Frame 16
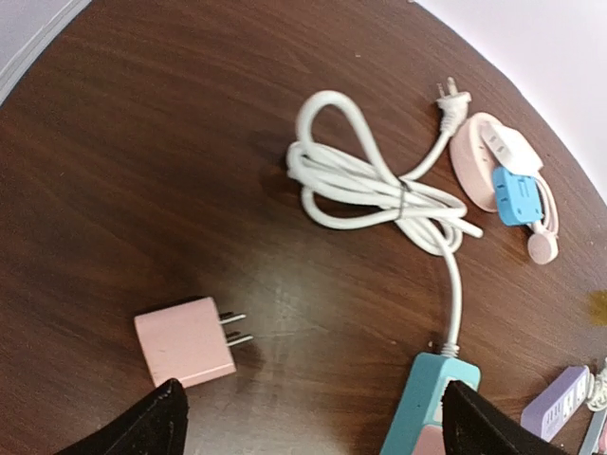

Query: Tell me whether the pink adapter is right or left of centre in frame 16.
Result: left
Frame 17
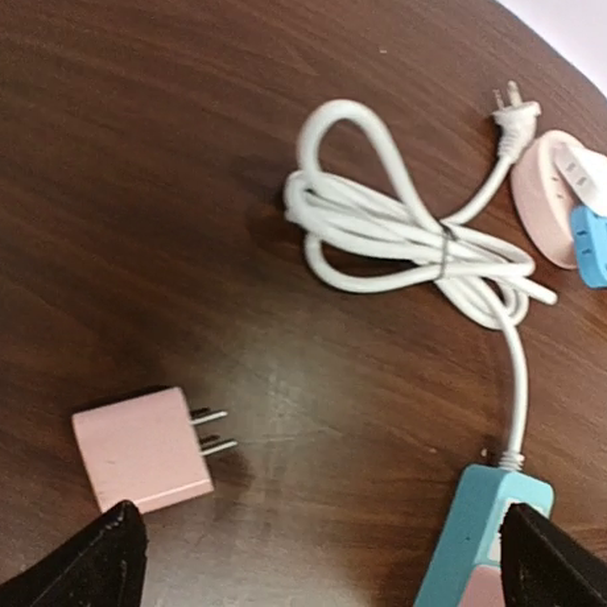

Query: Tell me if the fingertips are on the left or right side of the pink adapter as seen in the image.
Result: right
